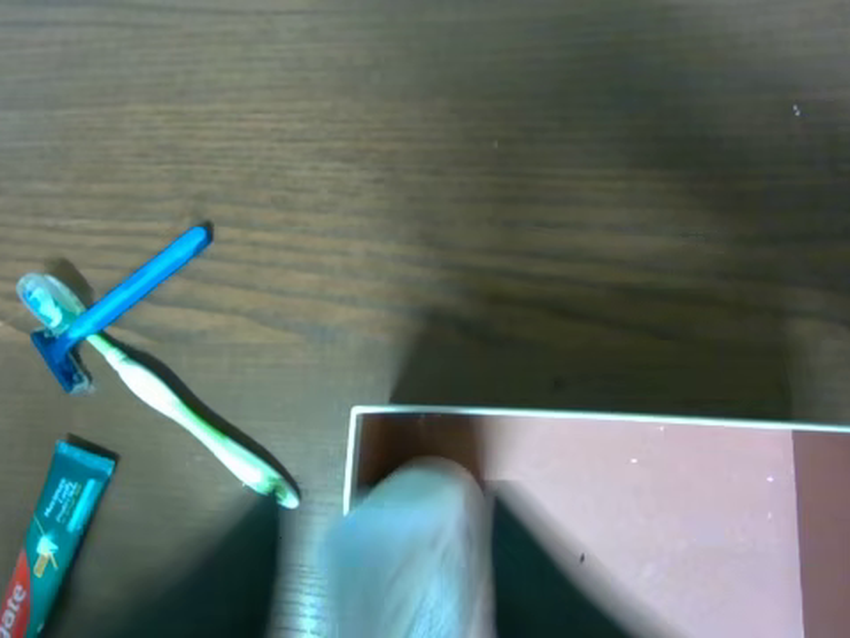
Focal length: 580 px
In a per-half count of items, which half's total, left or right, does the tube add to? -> left
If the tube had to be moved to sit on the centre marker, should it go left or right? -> right
